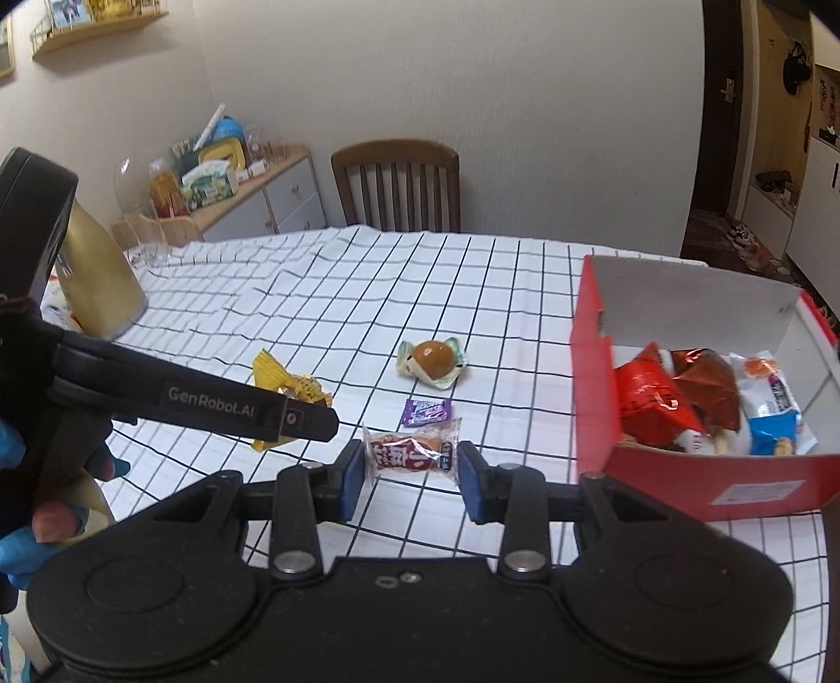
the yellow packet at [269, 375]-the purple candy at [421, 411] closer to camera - the yellow packet
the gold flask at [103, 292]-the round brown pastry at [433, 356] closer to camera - the round brown pastry
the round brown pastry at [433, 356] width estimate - 4 cm
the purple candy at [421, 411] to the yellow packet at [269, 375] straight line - 18 cm
